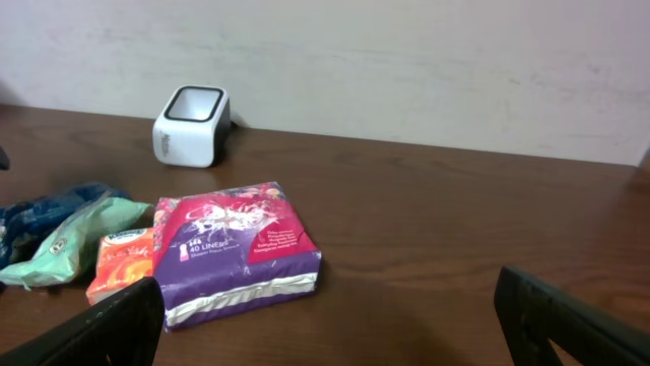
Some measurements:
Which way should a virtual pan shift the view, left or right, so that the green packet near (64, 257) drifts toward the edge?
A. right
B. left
A

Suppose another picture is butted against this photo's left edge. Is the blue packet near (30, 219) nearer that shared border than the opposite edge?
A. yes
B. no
A

